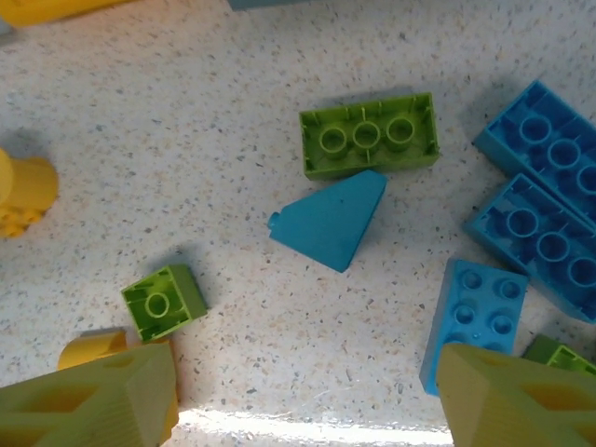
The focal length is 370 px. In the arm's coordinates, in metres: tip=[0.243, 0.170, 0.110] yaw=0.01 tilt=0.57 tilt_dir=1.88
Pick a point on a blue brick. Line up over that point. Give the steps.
Blue brick: pixel (480, 298)
Going straight down, the gripper lands at: (339, 308)
Gap right in the picture: about 0.066 m
Gap up in the picture: about 0.008 m
Picture right, in the arm's axes = (cos(yaw), sin(yaw)) = (cos(0.01), sin(0.01)) = (1.000, 0.010)
Picture up, in the arm's axes = (-sin(yaw), cos(yaw)) = (-0.010, 1.000)
Move = gap right * picture right + gap up * picture up = 0.066 * (1.000, 0.010) + 0.008 * (-0.010, 1.000) = (0.066, 0.009) m
Target = tip + move = (0.243, 0.170) + (0.066, 0.009) = (0.309, 0.179) m
Distance to move = sqrt(0.066^2 + 0.009^2) = 0.067 m
Lined up to begin with (within 0.02 m)? 0.067 >= 0.02, so no
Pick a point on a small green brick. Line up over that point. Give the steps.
Small green brick: pixel (545, 351)
Going straight down, the gripper lands at: (339, 308)
Gap right in the picture: about 0.092 m
Gap up in the picture: about -0.015 m
Picture right, in the arm's axes = (cos(yaw), sin(yaw)) = (cos(0.01), sin(0.01)) = (1.000, 0.010)
Picture up, in the arm's axes = (-sin(yaw), cos(yaw)) = (-0.010, 1.000)
Move = gap right * picture right + gap up * picture up = 0.092 * (1.000, 0.010) + (-0.015) * (-0.010, 1.000) = (0.092, -0.014) m
Target = tip + move = (0.243, 0.170) + (0.092, -0.014) = (0.335, 0.156) m
Distance to move = sqrt(0.092^2 + (-0.014)^2) = 0.093 m
Lined up to begin with (within 0.02 m)? 0.093 >= 0.02, so no
